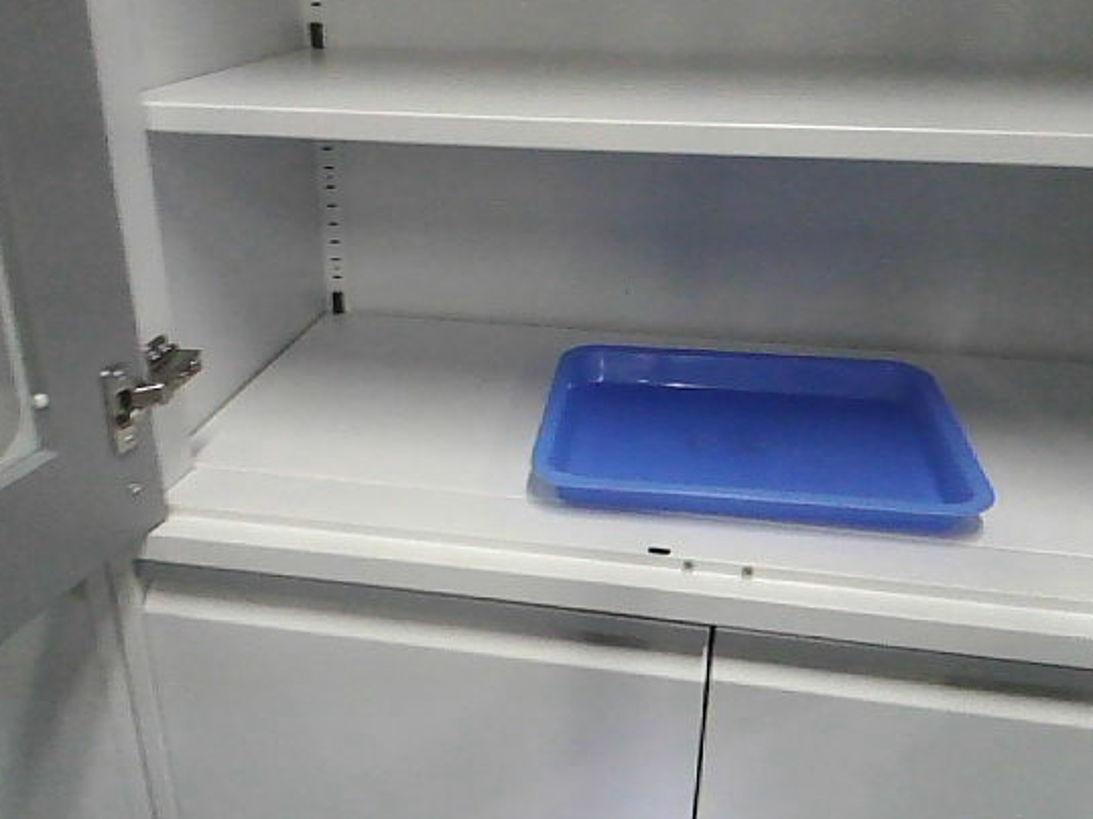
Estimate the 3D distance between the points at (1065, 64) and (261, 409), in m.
0.784
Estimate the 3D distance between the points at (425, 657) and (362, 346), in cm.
38.4
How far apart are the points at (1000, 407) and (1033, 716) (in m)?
0.330
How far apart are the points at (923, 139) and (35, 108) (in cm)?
52.6
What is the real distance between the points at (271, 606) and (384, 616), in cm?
9.2
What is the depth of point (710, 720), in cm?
72.5
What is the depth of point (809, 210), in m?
0.997
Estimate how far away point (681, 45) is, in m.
0.954
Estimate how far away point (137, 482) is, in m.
0.700
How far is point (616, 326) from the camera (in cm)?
107.9
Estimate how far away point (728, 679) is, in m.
0.705
